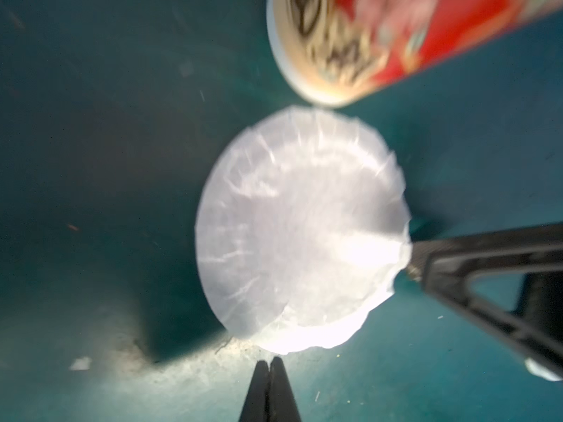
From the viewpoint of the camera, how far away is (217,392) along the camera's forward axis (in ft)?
0.364

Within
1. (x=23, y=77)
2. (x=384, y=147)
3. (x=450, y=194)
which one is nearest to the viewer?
(x=23, y=77)

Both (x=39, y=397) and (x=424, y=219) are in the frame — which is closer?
(x=39, y=397)

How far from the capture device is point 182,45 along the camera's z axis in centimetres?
9.2

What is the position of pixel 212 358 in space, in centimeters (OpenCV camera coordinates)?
(-3.3, 6.7, 10.8)

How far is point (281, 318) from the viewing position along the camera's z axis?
4.43 inches

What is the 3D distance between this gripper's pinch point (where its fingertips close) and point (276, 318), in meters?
0.021

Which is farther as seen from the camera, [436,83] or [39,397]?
[436,83]

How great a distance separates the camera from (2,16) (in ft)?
0.244

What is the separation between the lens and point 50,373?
0.086m

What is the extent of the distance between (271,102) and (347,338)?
0.385 feet

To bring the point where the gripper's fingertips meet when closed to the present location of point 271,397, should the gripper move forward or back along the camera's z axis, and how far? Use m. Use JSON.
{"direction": "back", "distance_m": 0.023}

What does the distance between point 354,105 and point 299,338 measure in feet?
0.366

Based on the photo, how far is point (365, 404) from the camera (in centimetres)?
14.5

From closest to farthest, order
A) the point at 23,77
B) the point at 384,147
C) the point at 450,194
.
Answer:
the point at 23,77 < the point at 384,147 < the point at 450,194

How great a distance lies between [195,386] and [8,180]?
10.7 cm

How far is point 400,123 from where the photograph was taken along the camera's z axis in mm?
131

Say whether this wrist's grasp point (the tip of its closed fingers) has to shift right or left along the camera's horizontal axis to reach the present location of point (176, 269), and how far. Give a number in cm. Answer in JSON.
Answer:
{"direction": "left", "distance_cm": 4.1}

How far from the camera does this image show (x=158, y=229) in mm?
95

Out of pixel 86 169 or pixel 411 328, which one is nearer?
pixel 86 169

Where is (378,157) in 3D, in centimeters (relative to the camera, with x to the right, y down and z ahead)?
(4.8, -2.4, 12.1)

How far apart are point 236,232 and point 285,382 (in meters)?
0.056

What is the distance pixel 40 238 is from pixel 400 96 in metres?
0.170

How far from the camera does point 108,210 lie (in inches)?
3.48

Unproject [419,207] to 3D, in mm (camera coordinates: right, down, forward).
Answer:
(79, -1, 142)

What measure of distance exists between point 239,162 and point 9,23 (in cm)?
8.3

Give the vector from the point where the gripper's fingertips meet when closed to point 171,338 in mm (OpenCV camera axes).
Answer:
(-45, -2, 9)
